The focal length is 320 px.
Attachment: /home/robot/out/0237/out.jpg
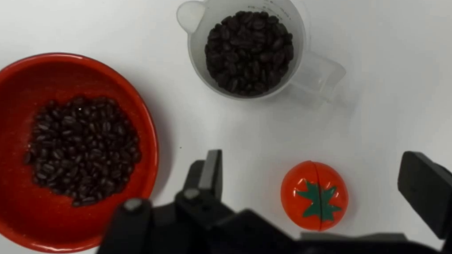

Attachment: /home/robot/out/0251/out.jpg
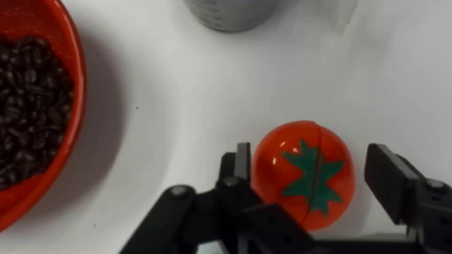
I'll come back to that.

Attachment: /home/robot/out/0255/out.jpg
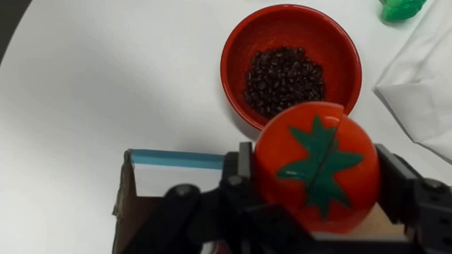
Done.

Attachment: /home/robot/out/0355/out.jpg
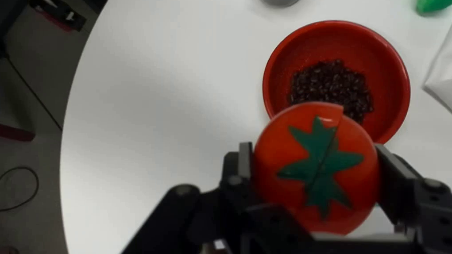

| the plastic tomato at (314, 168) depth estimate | 6 in |
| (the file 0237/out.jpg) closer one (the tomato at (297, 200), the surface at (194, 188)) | The surface at (194, 188) |
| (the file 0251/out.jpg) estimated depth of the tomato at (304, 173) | 6 in |
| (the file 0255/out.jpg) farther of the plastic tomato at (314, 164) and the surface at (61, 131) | The surface at (61, 131) |
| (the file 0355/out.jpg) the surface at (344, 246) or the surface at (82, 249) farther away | The surface at (82, 249) |
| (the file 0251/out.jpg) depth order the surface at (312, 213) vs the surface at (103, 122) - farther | The surface at (103, 122) |
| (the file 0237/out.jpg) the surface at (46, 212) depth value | 12 in |
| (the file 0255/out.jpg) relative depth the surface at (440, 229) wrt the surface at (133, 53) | -13 in |
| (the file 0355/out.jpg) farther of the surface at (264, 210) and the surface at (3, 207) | The surface at (3, 207) |
